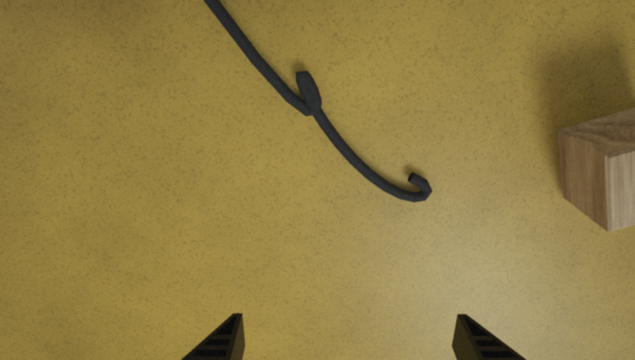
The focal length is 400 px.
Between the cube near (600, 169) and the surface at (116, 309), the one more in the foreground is the cube near (600, 169).
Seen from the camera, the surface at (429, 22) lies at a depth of 17.8 cm.
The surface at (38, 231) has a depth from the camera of 21.8 cm.
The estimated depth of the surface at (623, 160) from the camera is 16.3 cm.
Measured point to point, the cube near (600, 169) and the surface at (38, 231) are 27.5 cm apart.
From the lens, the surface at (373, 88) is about 18.9 cm away.
